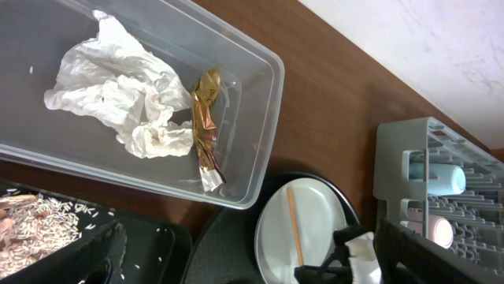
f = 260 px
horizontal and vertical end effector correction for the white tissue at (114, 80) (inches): left: 6 and up: 1
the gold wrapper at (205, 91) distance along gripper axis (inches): 10
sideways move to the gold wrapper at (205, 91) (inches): left: 2
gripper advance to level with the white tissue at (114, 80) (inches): 8
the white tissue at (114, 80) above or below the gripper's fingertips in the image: above
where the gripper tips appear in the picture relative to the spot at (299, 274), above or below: above
